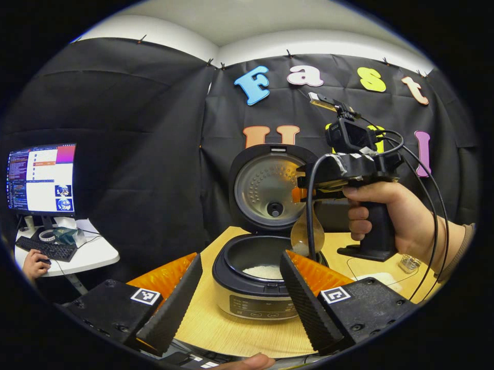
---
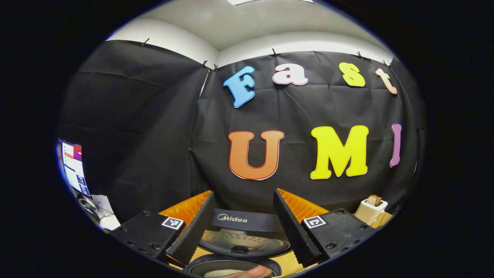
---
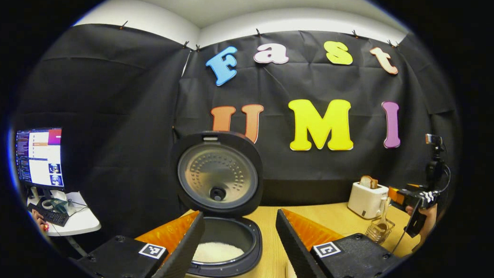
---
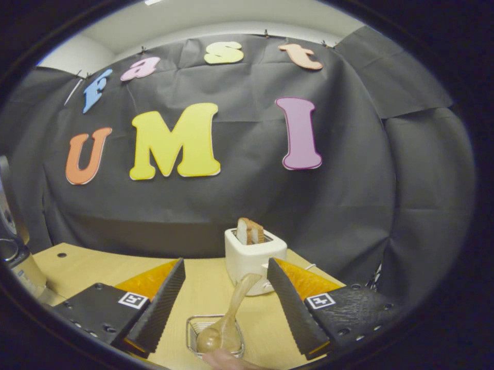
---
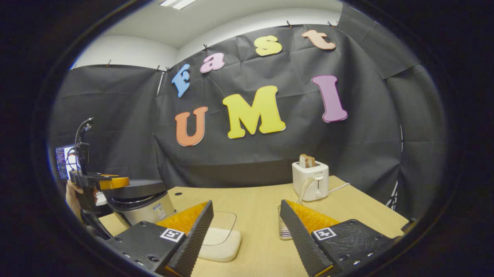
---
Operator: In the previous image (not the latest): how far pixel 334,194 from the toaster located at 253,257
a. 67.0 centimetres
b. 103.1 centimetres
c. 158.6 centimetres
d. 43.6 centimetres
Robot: d
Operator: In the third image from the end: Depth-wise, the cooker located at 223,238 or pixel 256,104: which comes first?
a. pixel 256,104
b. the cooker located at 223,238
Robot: b
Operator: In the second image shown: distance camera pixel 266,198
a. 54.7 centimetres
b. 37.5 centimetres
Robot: a
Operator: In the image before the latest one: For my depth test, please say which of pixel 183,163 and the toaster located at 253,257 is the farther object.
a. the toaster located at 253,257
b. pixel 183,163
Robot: b
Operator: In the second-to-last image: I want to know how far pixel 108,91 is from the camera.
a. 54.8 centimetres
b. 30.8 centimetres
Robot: a
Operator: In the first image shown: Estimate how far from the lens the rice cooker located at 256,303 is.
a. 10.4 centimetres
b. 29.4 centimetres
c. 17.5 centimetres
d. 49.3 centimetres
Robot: c
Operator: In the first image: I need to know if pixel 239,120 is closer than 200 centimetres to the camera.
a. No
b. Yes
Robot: b
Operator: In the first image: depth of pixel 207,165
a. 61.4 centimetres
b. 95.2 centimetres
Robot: b
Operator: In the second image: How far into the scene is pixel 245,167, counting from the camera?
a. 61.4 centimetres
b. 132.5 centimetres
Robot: a
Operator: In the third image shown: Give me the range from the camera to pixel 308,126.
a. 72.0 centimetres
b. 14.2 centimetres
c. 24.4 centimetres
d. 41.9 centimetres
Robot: a
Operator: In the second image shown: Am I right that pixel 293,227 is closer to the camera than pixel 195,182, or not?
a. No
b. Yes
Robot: b
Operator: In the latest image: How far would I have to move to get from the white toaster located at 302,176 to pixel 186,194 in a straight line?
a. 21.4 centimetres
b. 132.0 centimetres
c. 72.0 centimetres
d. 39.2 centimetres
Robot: c
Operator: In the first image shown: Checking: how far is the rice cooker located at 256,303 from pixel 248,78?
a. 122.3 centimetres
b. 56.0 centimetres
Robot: a
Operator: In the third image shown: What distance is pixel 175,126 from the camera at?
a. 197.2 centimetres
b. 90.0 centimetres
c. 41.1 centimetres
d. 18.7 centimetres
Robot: b
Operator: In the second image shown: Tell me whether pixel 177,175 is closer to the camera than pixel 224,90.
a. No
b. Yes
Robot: b
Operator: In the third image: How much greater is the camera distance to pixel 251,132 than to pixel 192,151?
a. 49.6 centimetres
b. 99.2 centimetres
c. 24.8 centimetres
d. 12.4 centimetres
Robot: a
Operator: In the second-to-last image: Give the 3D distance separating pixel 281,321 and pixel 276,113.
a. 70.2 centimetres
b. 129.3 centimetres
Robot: a
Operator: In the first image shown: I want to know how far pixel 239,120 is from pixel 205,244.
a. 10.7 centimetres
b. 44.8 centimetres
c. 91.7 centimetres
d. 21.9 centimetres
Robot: c
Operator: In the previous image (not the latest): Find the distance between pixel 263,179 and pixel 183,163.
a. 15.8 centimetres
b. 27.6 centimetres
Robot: b
